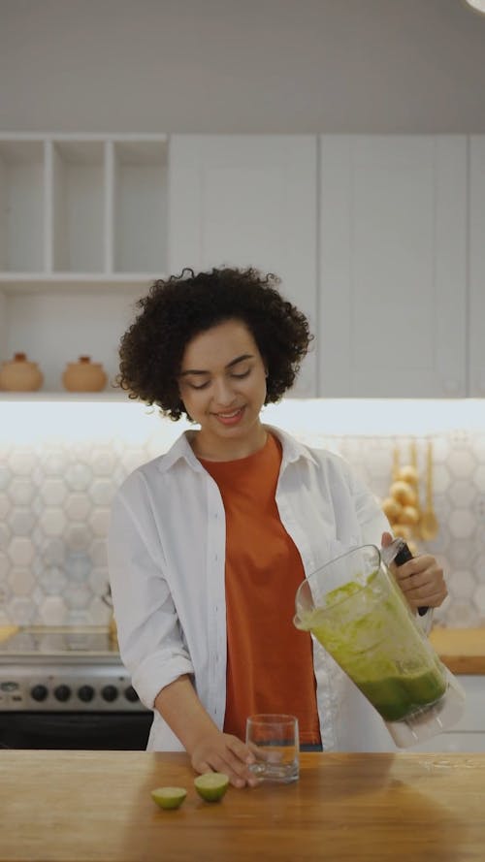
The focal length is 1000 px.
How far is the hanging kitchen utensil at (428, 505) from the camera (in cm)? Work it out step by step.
Edge pixels: (429, 441), (429, 541)
Actual size: about 34.2 cm
Apparent size = 541 - 441 = 100 px
Depth = focal length * actual size / apparent size = 1000 * 34.2 / 100 = 342.0 cm
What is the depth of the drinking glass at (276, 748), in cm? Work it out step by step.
Edge pixels: (273, 715), (273, 782)
Actual size: about 9.4 cm
Apparent size = 782 - 715 = 67 px
Depth = focal length * actual size / apparent size = 1000 * 9.4 / 67 = 140.3 cm
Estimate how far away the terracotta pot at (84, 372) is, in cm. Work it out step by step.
Edge pixels: (62, 376), (107, 376)
Actual size: about 14.4 cm
Apparent size = 107 - 62 = 45 px
Depth = focal length * actual size / apparent size = 1000 * 14.4 / 45 = 320.0 cm
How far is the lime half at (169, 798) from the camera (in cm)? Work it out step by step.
Edge pixels: (151, 796), (186, 796)
Actual size: about 4.6 cm
Apparent size = 186 - 151 = 35 px
Depth = focal length * actual size / apparent size = 1000 * 4.6 / 35 = 131.4 cm
